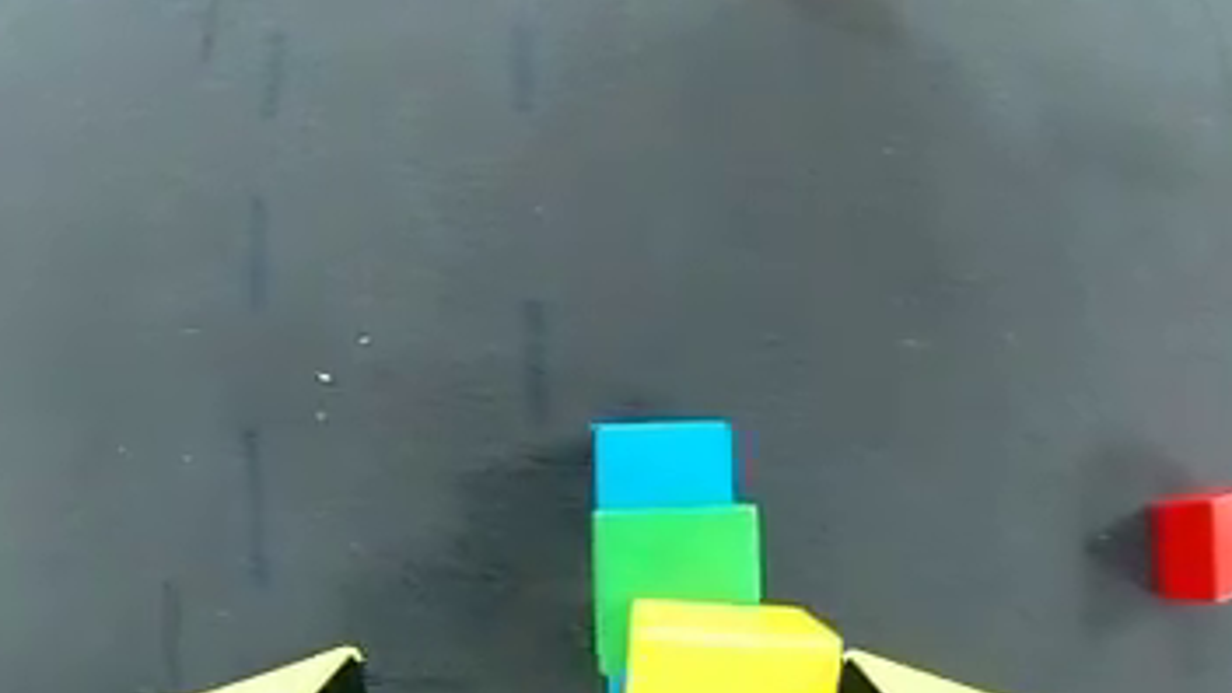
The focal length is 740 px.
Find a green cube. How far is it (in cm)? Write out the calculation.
Position in the image: (652, 551)
Endpoints: (597, 592), (762, 585)
Size in the image = sqrt((762 - 597)**2 + (592 - 585)**2) = 165 px
Actual size ~ 3.0 cm
Distance from the camera = focal length * actual size / size in the image = 740 * 3.0 / 165 = 13.5 cm
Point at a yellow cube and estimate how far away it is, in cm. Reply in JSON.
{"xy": [729, 687], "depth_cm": 9.8}
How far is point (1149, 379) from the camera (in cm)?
18.9
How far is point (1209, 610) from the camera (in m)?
0.176
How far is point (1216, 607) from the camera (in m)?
0.176
